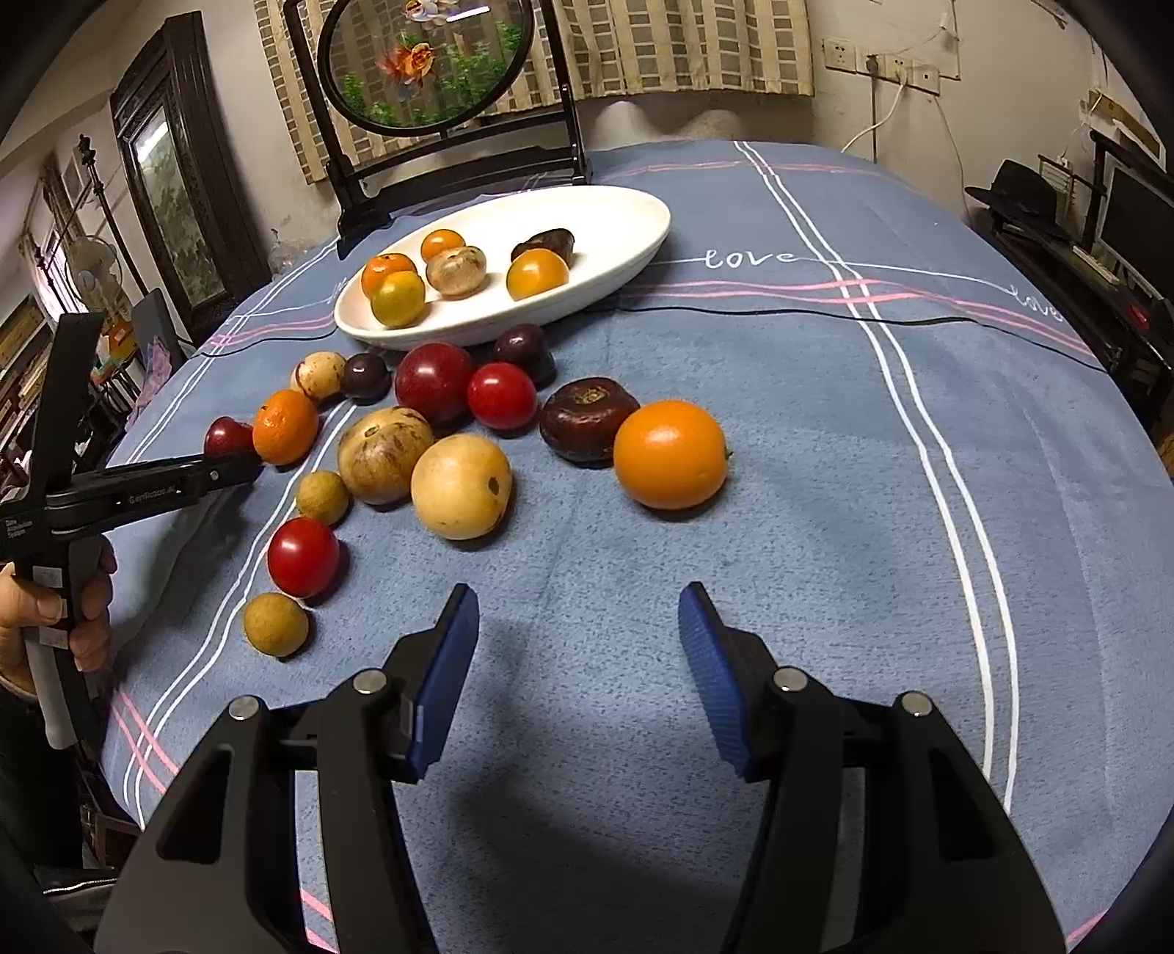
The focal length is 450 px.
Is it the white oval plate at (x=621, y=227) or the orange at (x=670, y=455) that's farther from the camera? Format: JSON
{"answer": "white oval plate"}
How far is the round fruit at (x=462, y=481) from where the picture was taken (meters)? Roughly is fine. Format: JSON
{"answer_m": 0.15}
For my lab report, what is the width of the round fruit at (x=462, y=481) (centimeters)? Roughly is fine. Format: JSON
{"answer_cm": 4}
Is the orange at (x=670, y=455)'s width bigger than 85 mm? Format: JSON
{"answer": false}
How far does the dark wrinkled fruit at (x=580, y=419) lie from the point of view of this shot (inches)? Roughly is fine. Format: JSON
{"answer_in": 7}
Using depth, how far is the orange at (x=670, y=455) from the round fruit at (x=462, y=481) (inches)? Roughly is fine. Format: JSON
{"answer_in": 3}
